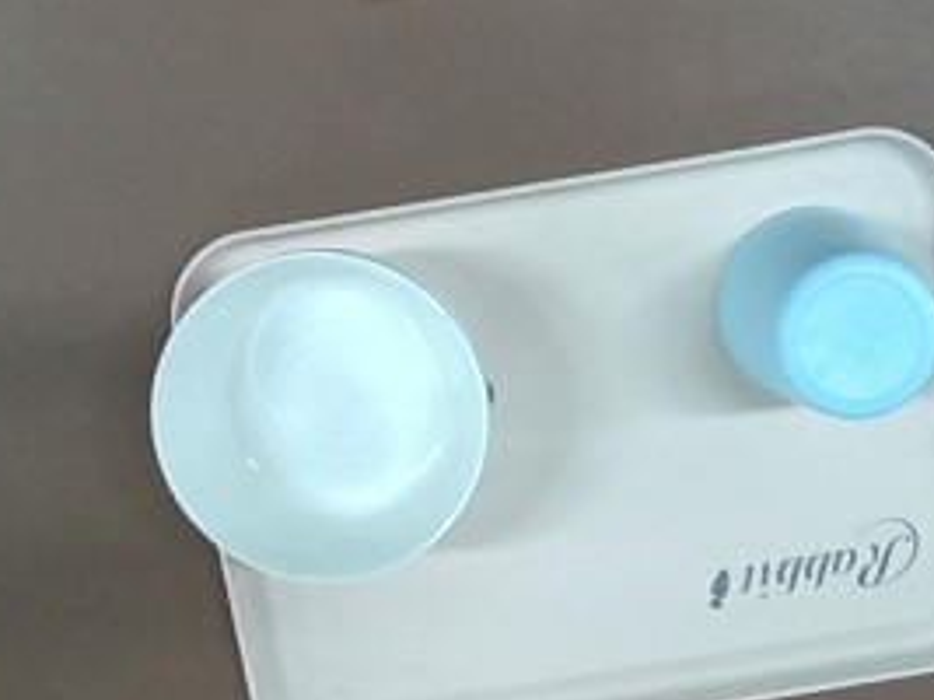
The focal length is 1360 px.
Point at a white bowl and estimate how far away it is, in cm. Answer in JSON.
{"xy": [320, 414], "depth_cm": 52.0}
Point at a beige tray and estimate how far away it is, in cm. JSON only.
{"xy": [585, 673], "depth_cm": 55.5}
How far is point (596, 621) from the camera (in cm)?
55.1
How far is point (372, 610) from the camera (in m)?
0.550
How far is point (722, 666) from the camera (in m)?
0.554
